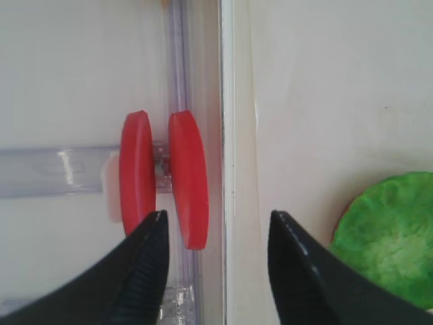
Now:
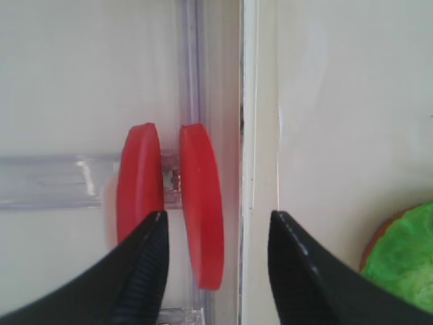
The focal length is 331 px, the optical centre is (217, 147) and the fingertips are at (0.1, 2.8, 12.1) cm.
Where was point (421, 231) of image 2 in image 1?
[379, 205]
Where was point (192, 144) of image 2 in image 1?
[181, 129]
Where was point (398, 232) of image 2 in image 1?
[359, 207]
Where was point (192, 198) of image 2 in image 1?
[181, 177]
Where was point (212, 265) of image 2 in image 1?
[199, 230]
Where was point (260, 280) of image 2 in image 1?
[242, 250]
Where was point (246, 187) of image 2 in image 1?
[228, 172]
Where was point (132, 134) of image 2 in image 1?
[129, 120]
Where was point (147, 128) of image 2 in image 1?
[142, 115]
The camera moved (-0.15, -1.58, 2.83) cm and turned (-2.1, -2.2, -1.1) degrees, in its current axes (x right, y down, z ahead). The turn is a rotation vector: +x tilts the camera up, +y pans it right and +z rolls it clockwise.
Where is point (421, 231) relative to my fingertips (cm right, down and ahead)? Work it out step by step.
In image 1: (379, 205)
Lens distortion: small
With the camera's turn undone = (379, 205) rotated by (2.1, 2.2, 1.1) degrees = (393, 197)
Shift in y = 197 − 231 = -34 px
Pixels from centre = 197 − 147 = 50 px
Depth = (focal length × move down − pixels from centre × move ahead) / shift = (331 × (-1.58) − 50 × 2.83) / (-34) = (-522.98 − 141.5) / (-34) = -664.48 / (-34) = 19.5 cm
Right of the camera = (x − centre x) × depth / focal length = (421 − 217) × 19.5 / 331 = 12.0 cm
Down from the camera = (y − centre y) × depth / focal length = (231 − 147) × 19.5 / 331 = 4.9 cm
From the fingertips = (right, down, depth) − fingertips = (12.0, 4.9, 19.5) − (0.1, 2.8, 12.1) = (11.9, 2.1, 7.4) cm
Between the fingers? no
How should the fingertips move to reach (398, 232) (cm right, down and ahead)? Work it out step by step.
In image 1: (359, 207)
Lens distortion: small
With the camera's turn undone = (359, 207) rotated by (2.1, 2.2, 1.1) degrees = (372, 198)
Shift in y = 198 − 232 = -34 px
Pixels from centre = 198 − 147 = 51 px
Depth = (focal length × move down − pixels from centre × move ahead) / shift = (331 × (-1.58) − 51 × 2.83) / (-34) = (-522.98 − 144.33) / (-34) = -667.31 / (-34) = 19.6 cm
Right of the camera = (x − centre x) × depth / focal length = (398 − 217) × 19.6 / 331 = 10.7 cm
Down from the camera = (y − centre y) × depth / focal length = (232 − 147) × 19.6 / 331 = 5.0 cm
From the fingertips = (right, down, depth) − fingertips = (10.7, 5.0, 19.6) − (0.1, 2.8, 12.1) = (10.6, 2.2, 7.5) cm
Between the fingers? no
